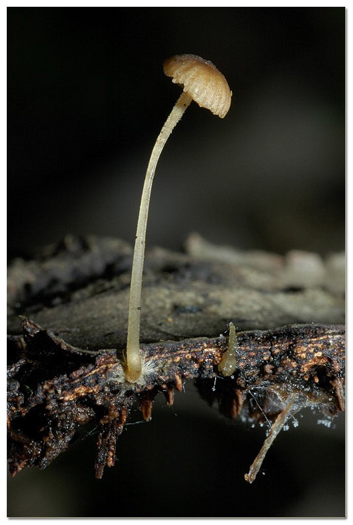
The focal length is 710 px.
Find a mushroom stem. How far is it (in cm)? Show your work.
Pixel: (140, 245)
Endpoints: (127, 379), (182, 94)
Apparent size = sqrt((182 - 127)^2 + (379 - 94)^2) = 290 px
Actual size ≈ 3.1 cm
Distance = focal length * actual size / apparent size = 710 * 3.1 / 290 = 7.6 cm
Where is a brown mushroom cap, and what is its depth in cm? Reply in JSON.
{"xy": [200, 82], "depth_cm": 7.5}
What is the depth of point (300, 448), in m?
0.102
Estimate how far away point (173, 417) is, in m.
0.100
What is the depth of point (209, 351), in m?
0.078
